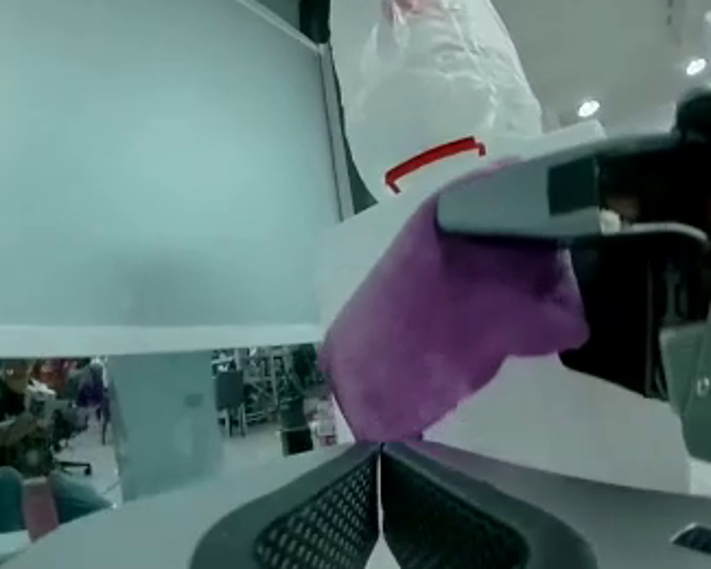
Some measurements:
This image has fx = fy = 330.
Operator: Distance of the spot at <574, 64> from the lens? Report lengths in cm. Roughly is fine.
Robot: 234 centimeters, roughly.
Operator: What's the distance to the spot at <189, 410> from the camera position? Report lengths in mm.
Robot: Maybe 924 millimeters.
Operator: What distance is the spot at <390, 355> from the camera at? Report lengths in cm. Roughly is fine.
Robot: 15 centimeters.
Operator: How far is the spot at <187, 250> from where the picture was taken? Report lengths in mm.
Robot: It's 653 millimeters away.
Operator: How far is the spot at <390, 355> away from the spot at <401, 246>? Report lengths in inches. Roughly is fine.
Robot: The distance is about 2 inches.
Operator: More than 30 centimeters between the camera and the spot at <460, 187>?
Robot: No.
